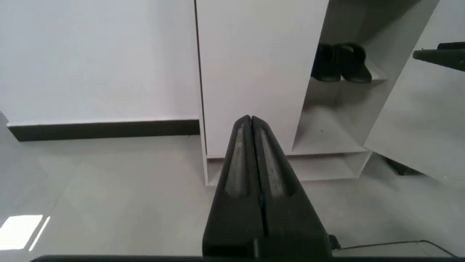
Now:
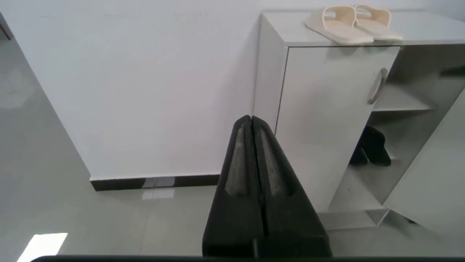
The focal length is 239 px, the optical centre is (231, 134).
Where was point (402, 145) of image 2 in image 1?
[384, 63]
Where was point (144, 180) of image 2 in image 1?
[77, 128]
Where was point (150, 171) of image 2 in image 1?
[81, 115]
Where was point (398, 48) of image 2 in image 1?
out of view
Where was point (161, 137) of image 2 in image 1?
[87, 64]
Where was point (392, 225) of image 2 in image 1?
[376, 177]
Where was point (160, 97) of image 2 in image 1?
[75, 0]
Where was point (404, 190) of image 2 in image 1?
[388, 120]
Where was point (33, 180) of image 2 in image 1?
out of view
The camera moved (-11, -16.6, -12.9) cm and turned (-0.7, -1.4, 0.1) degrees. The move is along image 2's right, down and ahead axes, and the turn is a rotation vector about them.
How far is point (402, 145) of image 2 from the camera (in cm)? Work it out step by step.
In image 1: (384, 63)
Lens distortion: small
Without the rotation = (384, 63) rotated by (0.7, 1.4, -0.1) degrees = (393, 58)
Parallax in y = 58 - 145 = -87 px
Pixels from centre = 58 - 134 = -76 px
Depth = (focal length * move down - pixels from centre * move ahead) / parallax = (239 * (-16.6) - (-76) * (-12.9)) / (-87) = (-3967.4 - 980.4) / (-87) = -4947.8 / (-87) = 56.9 cm
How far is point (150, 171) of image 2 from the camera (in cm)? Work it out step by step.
In image 1: (81, 115)
Lens distortion: small
Without the rotation = (81, 115) rotated by (0.7, 1.4, -0.1) degrees = (89, 113)
Parallax in x = 89 - 150 = -61 px
Pixels from centre = 89 - 231 = -142 px
Depth = (focal length * move right - pixels from centre * move ahead) / parallax = (239 * (-11) - (-142) * (-12.9)) / (-61) = (-2629 - 1831.8) / (-61) = -4460.8 / (-61) = 73.1 cm
